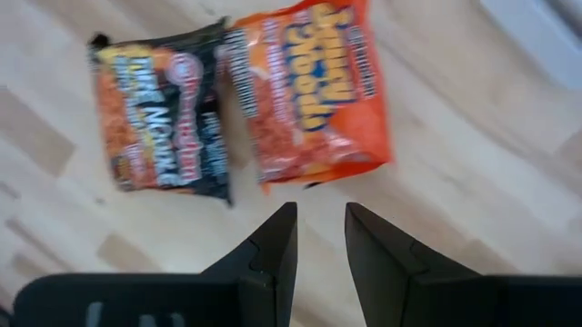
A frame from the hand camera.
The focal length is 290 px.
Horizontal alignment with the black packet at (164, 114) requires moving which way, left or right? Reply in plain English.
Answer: Relative to my fingers, the black packet at (164, 114) is on my left.
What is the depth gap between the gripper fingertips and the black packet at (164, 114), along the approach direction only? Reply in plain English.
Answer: Projected onto the approach axis, the distance from the fingertips to the black packet at (164, 114) comes to 5.1 inches.
